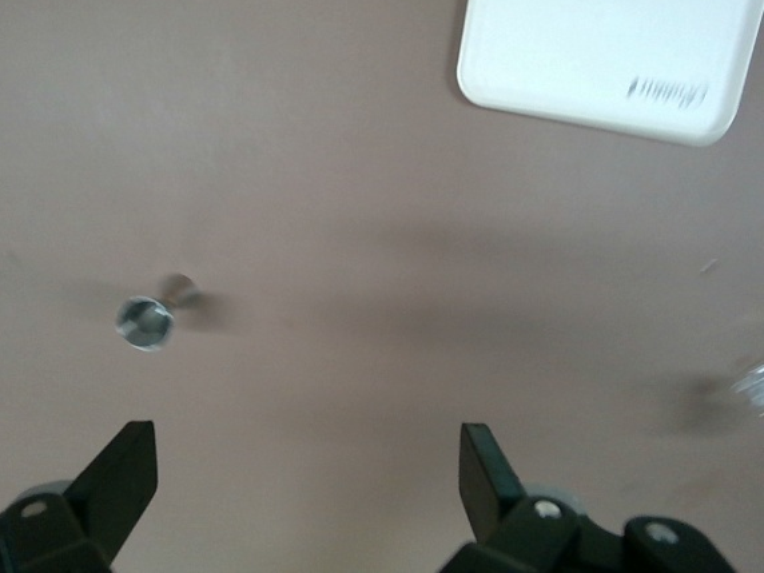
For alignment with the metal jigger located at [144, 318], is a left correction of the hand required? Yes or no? Yes.
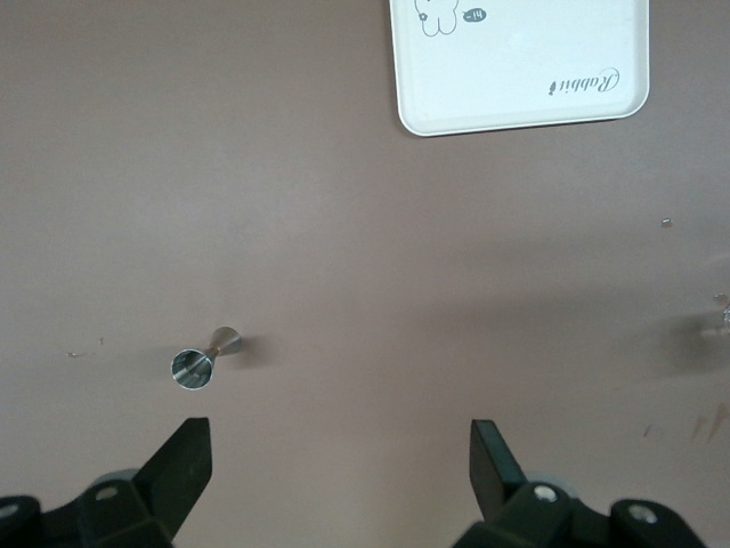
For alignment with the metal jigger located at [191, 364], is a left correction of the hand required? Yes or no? Yes.
